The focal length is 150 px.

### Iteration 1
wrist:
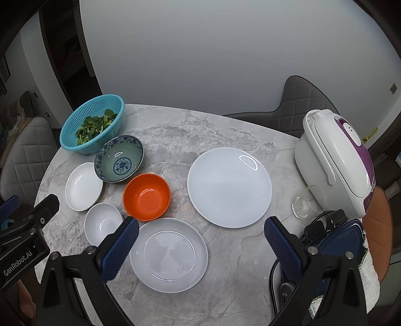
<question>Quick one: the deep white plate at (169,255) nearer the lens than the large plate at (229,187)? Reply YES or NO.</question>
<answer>YES.</answer>
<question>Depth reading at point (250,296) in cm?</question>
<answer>26.1 cm.</answer>
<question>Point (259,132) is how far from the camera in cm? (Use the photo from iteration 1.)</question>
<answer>49.4 cm.</answer>

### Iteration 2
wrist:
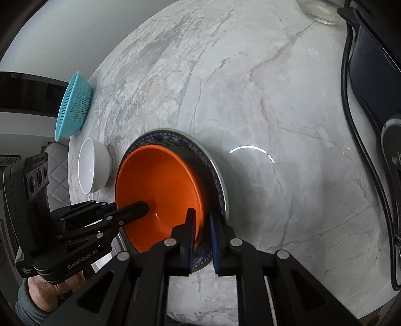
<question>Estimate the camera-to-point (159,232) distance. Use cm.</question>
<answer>16.1 cm.</answer>
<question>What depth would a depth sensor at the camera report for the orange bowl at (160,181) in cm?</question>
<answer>16.7 cm.</answer>
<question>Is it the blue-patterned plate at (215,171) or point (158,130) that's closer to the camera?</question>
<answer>The blue-patterned plate at (215,171).</answer>
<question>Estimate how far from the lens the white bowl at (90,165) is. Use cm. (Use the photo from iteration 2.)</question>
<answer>27.5 cm.</answer>
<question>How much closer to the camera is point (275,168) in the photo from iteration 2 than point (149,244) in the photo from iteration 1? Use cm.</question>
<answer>17.5 cm.</answer>

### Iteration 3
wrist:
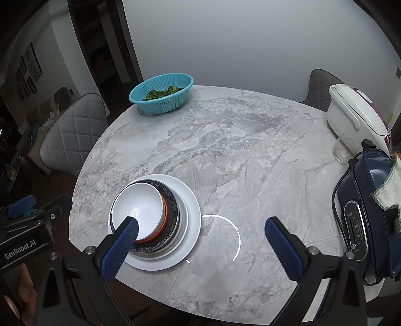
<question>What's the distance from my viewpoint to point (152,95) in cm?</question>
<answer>57.9 cm.</answer>
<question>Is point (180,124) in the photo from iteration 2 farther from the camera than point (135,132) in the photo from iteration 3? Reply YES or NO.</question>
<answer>NO.</answer>
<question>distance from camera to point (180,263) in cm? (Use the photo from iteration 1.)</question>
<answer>29.7 cm.</answer>
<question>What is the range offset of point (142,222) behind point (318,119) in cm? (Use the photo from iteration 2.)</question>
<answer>5.0 cm.</answer>
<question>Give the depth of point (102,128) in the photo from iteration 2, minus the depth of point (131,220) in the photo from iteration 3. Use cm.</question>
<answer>20.2 cm.</answer>
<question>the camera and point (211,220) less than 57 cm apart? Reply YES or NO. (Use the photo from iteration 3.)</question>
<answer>YES.</answer>
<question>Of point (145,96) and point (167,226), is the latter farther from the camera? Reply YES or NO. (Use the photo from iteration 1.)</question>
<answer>NO.</answer>
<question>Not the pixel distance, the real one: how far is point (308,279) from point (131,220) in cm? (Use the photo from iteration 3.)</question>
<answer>11.3 cm.</answer>
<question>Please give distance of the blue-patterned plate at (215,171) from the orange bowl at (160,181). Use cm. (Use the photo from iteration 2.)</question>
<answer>8.1 cm.</answer>
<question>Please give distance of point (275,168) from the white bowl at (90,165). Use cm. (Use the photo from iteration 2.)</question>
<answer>34.5 cm.</answer>
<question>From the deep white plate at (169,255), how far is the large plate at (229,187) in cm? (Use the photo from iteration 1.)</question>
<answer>22.3 cm.</answer>
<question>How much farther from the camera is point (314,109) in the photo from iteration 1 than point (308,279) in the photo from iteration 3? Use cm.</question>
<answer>53.0 cm.</answer>
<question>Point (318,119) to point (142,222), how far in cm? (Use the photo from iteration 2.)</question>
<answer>22.0 cm.</answer>
